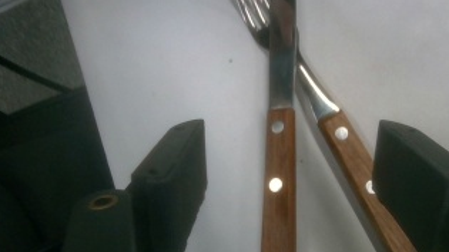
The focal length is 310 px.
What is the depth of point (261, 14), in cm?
17.5
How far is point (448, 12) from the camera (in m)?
0.167
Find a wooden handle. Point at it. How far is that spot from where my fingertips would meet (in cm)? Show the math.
Where the fingertips would meet: pixel (286, 137), depth ≈ 11.2 cm
Wooden handle: pixel (278, 247), depth ≈ 13.1 cm
Forward = object depth − fingertip depth = 13.1 − 11.2 = 1.9 cm
Right of the fingertips ≈ -0.2 cm
Down from the fingertips ≈ 4.7 cm
Distance = √(forward² + right² + down²) = √(1.9² + (-0.2)² + 4.7²) = 5.1 cm
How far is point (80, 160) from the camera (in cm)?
23.2
